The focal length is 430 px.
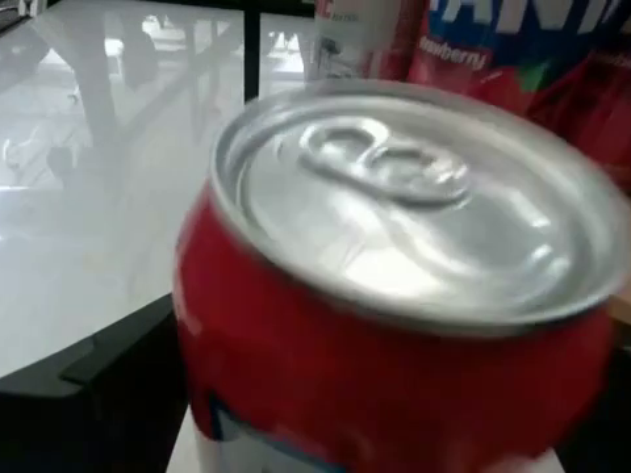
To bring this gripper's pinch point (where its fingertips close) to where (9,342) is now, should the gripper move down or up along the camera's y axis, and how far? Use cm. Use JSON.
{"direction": "down", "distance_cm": 2.5}

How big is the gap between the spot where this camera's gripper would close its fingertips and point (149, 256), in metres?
0.147

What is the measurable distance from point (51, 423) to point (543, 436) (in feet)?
0.215

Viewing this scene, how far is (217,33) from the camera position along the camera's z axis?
534 mm

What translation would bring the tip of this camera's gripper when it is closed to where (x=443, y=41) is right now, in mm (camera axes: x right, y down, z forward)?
(38, -92, 50)

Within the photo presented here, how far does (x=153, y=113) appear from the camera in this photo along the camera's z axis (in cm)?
34.5

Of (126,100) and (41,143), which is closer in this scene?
(41,143)

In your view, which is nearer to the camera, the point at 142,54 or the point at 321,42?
the point at 321,42

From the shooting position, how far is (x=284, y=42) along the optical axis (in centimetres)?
52.3

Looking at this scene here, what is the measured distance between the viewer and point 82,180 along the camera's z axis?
0.870 ft

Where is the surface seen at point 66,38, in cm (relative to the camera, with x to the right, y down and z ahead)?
(-27.3, -21.7, 46.2)

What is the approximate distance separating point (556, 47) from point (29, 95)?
381mm

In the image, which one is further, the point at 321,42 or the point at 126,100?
the point at 126,100

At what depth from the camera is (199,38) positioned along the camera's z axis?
51.2 centimetres

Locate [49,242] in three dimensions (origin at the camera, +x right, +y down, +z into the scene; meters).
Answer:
(-0.139, 0.003, 0.221)

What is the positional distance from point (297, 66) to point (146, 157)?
0.235m

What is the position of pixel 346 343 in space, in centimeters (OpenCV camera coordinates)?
(0.4, 1.4, 5.7)

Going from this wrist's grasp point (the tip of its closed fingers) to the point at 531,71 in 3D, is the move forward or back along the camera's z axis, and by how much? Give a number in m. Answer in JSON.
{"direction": "forward", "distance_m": 0.043}

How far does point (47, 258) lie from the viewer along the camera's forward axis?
212 mm

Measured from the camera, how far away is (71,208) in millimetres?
244

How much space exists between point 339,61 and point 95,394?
0.187 metres

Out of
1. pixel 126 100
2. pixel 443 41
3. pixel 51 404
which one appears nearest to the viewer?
pixel 51 404

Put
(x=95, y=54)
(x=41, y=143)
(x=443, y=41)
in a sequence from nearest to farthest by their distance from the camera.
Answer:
(x=443, y=41)
(x=41, y=143)
(x=95, y=54)

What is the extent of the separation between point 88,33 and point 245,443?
21.96 inches

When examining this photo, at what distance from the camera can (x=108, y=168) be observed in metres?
0.278

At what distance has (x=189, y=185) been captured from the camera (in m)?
0.272
